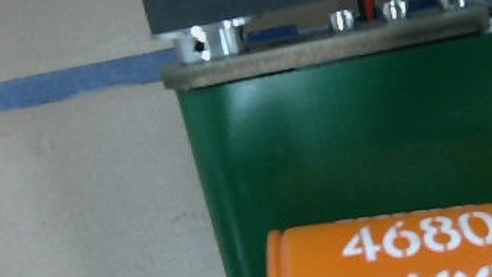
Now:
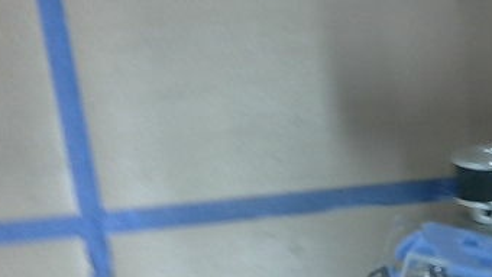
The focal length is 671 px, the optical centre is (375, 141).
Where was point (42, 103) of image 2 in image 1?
out of view
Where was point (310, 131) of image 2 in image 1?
out of view
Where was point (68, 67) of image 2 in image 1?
out of view
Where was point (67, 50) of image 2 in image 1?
out of view
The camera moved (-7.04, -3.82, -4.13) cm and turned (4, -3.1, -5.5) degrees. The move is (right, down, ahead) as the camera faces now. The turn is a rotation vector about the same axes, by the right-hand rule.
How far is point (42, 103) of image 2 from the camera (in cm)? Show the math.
Same point in image 1: out of view, so can't triangulate
Estimated depth ~ 26.7 cm
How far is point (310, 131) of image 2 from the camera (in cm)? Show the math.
Same point in image 1: out of view, so can't triangulate
Estimated depth ~ 27.1 cm
